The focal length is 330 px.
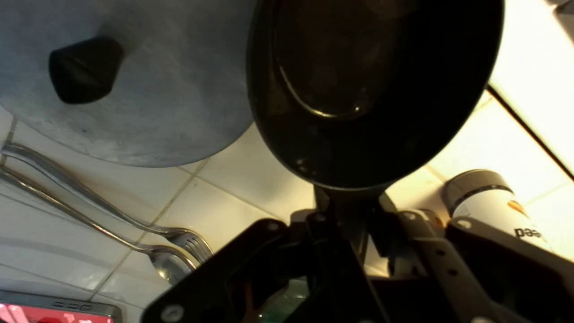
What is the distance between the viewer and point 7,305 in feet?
1.158

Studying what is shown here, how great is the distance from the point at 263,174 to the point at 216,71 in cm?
9.6

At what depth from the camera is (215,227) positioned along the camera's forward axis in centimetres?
27.9

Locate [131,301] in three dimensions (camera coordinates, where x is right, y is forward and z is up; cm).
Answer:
(-17.6, 36.6, -15.3)

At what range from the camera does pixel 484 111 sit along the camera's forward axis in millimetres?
207

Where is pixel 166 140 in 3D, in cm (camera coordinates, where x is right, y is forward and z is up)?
(-7.1, 19.0, 1.4)

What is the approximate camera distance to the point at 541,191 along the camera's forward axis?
0.254 metres

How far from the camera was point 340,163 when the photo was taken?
0.476ft

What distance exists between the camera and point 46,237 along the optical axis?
289 millimetres

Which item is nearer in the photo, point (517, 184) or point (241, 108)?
point (241, 108)

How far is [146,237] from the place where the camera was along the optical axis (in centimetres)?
28.6

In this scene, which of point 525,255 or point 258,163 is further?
point 258,163

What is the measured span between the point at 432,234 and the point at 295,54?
0.318ft

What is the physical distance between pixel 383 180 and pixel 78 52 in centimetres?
12.9

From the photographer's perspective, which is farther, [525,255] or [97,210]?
[97,210]

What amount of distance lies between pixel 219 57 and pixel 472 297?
13.8cm

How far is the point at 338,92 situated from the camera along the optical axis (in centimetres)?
16.6

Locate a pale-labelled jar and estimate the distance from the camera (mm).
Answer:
[497,211], 215 mm
